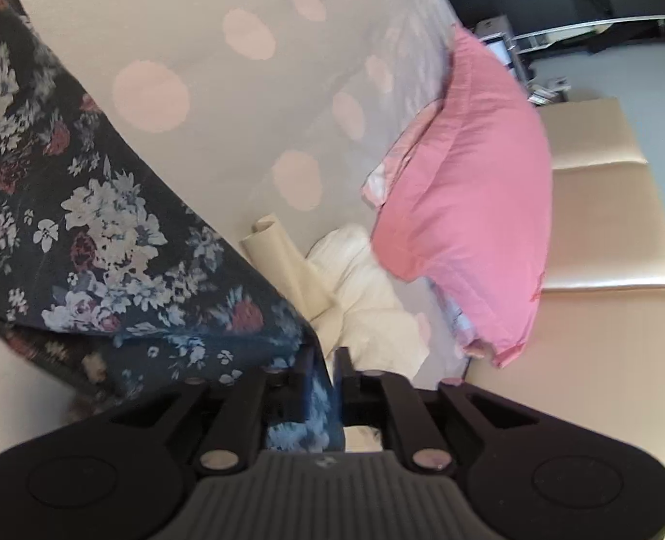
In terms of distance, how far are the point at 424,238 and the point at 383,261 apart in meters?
0.07

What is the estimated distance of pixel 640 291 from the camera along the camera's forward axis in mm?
565

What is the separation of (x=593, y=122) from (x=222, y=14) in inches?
46.87

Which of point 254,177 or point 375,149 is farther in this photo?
point 375,149

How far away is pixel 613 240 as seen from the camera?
666 mm

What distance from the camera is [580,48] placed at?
130.7 cm

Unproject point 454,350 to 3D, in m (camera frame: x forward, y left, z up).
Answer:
(0.693, -0.246, -0.164)

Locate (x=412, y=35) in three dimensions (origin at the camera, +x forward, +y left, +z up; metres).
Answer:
(0.637, -0.170, 0.494)

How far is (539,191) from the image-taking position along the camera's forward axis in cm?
61.5

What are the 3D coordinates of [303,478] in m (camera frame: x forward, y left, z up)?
(0.052, 0.005, -0.034)

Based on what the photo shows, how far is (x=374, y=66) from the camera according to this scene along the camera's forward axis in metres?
0.51

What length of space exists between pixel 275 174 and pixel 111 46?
204 millimetres

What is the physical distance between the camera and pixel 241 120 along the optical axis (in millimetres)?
317

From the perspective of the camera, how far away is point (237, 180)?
0.32m

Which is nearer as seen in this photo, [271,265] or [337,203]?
[271,265]

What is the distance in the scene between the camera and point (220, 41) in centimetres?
29.4

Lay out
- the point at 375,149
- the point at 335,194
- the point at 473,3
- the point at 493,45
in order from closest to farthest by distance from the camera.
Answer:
the point at 335,194, the point at 375,149, the point at 493,45, the point at 473,3

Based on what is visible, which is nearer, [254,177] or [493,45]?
[254,177]

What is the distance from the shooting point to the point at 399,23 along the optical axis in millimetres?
594

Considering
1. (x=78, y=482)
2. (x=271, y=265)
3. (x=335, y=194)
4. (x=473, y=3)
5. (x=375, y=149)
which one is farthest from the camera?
(x=473, y=3)

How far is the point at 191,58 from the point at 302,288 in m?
0.24

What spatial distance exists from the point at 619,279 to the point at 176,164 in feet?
2.75

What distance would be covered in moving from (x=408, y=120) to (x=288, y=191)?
1.081 ft
